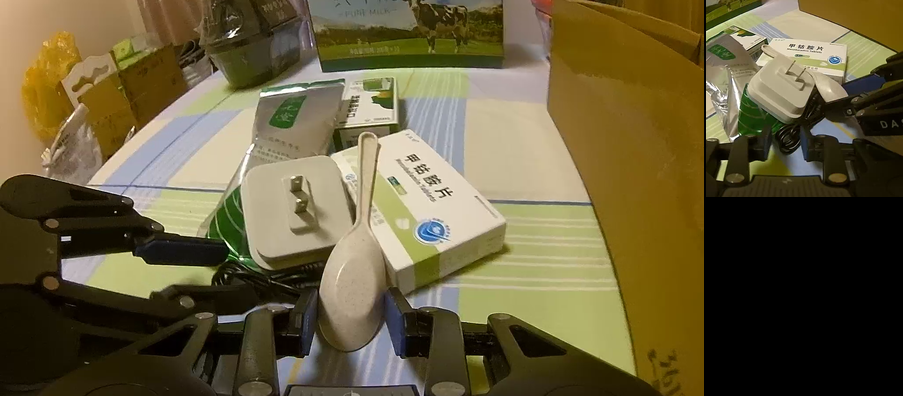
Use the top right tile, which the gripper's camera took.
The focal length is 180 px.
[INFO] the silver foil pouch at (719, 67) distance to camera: 18.1 cm.
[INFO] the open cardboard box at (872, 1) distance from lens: 23.6 cm.
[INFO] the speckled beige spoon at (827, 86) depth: 19.1 cm.
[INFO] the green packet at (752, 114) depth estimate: 17.3 cm.
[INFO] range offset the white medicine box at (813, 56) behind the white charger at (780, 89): 6.3 cm.
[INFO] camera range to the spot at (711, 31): 37.5 cm.
